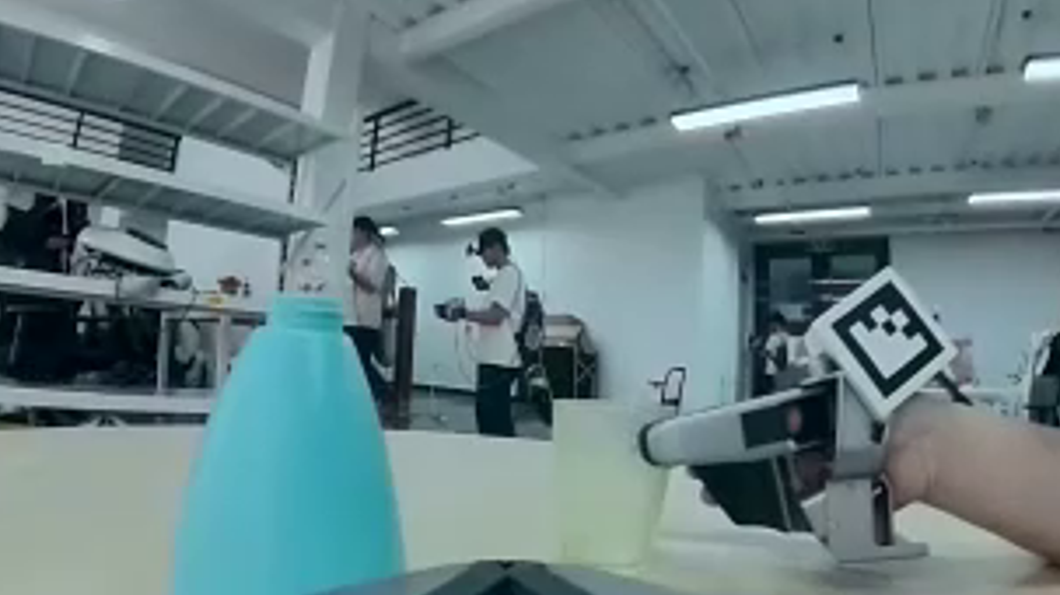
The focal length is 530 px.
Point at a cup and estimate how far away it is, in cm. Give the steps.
Location: (610, 488)
Edge pixels: (557, 483), (666, 483)
Span in pixels = 666 - 557 = 109 px
Real span ≈ 6.6 cm
Depth = focal length · real span / span in pixels = 530 · 6.6 / 109 = 32.1 cm
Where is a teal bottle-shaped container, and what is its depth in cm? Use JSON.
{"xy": [292, 502], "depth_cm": 13.5}
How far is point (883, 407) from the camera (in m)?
0.232
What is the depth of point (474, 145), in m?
5.032
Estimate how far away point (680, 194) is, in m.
4.889
